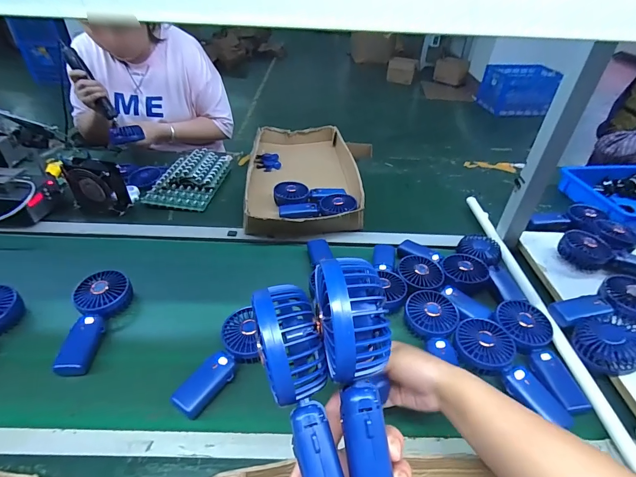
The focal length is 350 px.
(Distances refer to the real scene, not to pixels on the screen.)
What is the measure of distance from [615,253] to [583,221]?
141mm

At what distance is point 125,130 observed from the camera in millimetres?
964

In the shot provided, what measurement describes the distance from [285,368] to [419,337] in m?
0.40

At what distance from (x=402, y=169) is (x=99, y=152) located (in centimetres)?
92.6

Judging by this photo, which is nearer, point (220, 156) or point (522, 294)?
point (522, 294)

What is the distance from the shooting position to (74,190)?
80.2cm

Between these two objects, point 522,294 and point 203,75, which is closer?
point 522,294

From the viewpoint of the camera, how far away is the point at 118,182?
789 mm

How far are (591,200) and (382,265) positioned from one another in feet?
2.04

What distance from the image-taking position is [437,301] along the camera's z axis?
59.9cm

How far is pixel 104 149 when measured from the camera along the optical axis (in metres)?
1.07

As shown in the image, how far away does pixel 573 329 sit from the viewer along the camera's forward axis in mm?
555

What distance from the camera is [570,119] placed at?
594 mm

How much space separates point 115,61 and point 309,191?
74.2cm

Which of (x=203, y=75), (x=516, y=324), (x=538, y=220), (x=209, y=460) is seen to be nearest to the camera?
(x=209, y=460)

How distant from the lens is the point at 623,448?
43.9 cm

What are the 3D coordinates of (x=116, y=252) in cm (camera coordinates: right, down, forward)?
(-49.4, 3.4, 84.9)

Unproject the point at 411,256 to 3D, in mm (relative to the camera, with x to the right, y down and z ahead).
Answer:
(188, 35, 695)

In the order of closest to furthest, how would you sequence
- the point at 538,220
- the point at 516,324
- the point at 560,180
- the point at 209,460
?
1. the point at 209,460
2. the point at 516,324
3. the point at 538,220
4. the point at 560,180

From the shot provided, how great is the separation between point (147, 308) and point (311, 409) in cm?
74.4

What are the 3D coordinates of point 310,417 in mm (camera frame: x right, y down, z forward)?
(-5, 124, 240)

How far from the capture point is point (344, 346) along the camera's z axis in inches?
8.60

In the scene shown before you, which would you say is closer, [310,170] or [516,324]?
[516,324]
